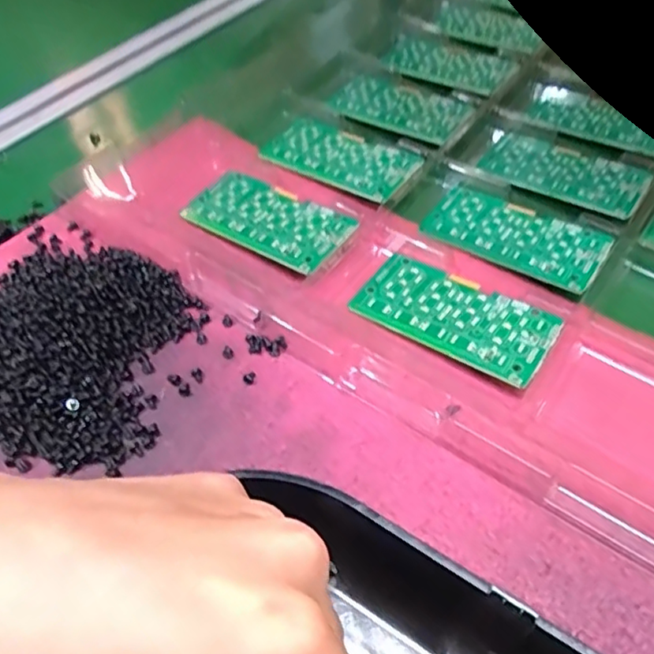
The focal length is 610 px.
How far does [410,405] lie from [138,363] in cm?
13.0

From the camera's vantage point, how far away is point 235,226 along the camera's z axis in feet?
1.116

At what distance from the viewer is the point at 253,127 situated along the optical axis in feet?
1.313

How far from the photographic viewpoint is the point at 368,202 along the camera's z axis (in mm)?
348

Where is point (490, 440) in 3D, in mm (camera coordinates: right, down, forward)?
(71, 49, 265)

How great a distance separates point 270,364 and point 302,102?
8.52 inches

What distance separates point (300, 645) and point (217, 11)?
1.735 feet

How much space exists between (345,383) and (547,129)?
0.788 ft

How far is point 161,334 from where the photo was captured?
0.301 meters

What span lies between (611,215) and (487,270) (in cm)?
8.3

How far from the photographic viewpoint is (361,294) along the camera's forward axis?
312mm

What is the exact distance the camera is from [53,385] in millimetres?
276

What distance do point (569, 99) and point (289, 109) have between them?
194 mm

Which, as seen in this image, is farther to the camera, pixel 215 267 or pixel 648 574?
pixel 215 267

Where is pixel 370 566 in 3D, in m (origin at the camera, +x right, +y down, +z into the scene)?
(0.016, 0.087, 0.223)

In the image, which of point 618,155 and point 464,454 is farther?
point 618,155

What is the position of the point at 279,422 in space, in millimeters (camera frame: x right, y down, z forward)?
(-21, 43, 274)

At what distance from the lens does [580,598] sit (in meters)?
0.227

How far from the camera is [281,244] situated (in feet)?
1.071

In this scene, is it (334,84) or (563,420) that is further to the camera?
(334,84)

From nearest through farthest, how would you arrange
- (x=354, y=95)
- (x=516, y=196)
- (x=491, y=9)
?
(x=516, y=196) < (x=354, y=95) < (x=491, y=9)

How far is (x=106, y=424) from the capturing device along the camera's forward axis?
27.0 cm

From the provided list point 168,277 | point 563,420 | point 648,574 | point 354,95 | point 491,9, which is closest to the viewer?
point 648,574
